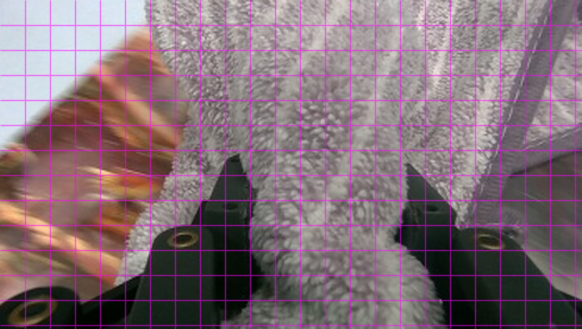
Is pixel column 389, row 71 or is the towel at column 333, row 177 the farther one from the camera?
I think pixel column 389, row 71.
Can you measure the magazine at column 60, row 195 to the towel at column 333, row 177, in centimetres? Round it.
Best guess: 10 centimetres.
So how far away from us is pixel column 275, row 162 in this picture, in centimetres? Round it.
Somewhere near 7 centimetres.
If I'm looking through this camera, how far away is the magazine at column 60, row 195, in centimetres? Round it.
Its depth is about 11 centimetres.
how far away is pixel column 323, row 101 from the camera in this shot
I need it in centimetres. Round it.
8 centimetres or so.
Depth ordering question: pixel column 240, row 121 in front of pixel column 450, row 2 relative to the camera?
yes
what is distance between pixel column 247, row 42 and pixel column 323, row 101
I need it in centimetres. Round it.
3 centimetres
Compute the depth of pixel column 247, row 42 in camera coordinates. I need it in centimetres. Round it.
9 centimetres or so.
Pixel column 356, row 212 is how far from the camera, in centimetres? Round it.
Approximately 6 centimetres.
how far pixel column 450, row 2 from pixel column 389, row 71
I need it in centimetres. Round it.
That's roughly 6 centimetres.
